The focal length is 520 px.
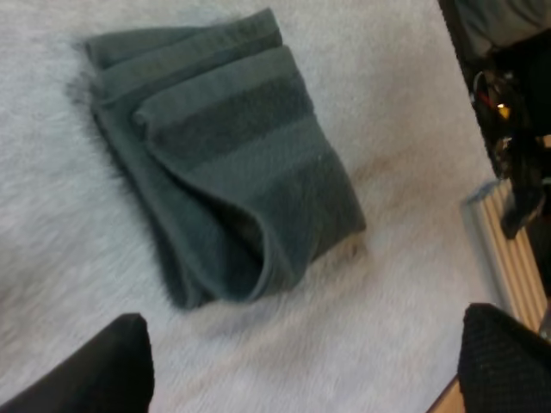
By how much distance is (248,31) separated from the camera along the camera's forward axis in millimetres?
336

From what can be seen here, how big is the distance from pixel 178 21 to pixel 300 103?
0.314ft

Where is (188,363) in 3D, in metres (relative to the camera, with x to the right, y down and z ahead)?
(-0.051, 0.076, 0.273)

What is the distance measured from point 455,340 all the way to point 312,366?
172 mm

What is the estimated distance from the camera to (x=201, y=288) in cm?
26.6

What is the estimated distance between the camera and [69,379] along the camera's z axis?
0.238 ft

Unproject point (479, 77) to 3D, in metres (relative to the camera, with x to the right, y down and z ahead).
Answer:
(0.391, -0.281, 1.071)

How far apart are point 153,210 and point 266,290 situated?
0.230ft

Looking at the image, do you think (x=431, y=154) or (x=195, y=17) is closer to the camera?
(x=195, y=17)

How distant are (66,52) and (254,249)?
0.14m

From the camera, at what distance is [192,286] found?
26.5 centimetres

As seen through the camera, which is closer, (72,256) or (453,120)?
(72,256)

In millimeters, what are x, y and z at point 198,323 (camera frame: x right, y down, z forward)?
(-47, 57, 281)

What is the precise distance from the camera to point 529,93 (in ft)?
3.94

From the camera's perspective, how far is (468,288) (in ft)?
1.55

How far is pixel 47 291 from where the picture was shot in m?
0.23

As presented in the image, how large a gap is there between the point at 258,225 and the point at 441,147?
0.27m

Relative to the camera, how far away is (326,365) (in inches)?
13.37

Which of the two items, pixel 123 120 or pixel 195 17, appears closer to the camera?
pixel 123 120

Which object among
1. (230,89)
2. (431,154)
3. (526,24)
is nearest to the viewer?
(230,89)

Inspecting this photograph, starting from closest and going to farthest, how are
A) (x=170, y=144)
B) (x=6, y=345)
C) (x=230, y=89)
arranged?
1. (x=6, y=345)
2. (x=170, y=144)
3. (x=230, y=89)

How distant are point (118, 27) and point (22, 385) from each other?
0.18 metres

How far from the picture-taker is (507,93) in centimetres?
115.1
